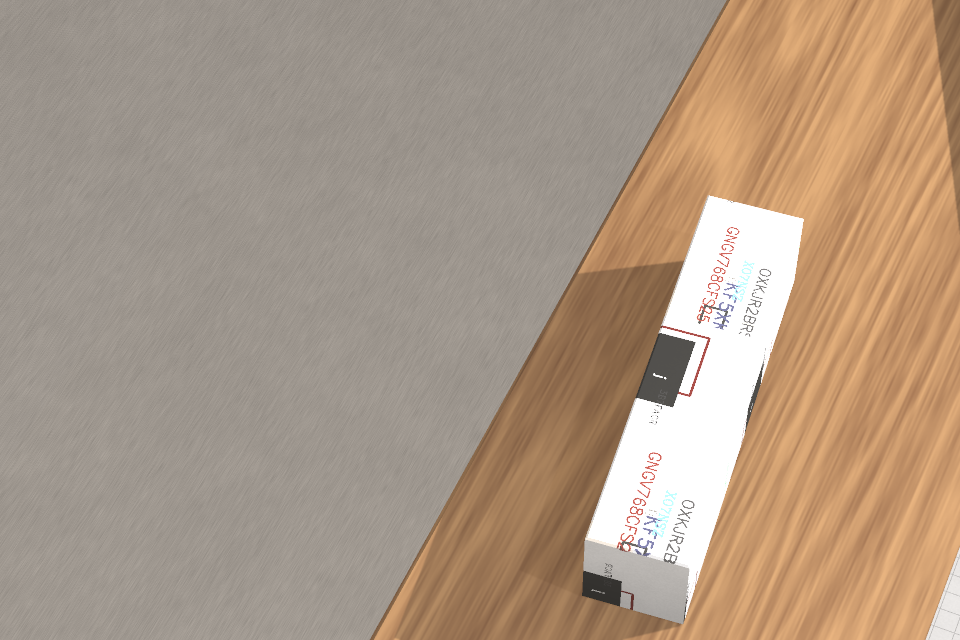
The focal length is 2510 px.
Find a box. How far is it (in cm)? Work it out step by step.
Position in the image: (691, 411)
Edges: (638, 389), (746, 424)
Span in the image = sqrt((746 - 638)**2 + (424 - 389)**2) = 114 px
True span ~ 4.5 cm
Distance = focal length * true span / span in the image = 2510 * 4.5 / 114 = 99.1 cm
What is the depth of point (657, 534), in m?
0.94
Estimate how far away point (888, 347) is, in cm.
103.9
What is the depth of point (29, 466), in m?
2.12
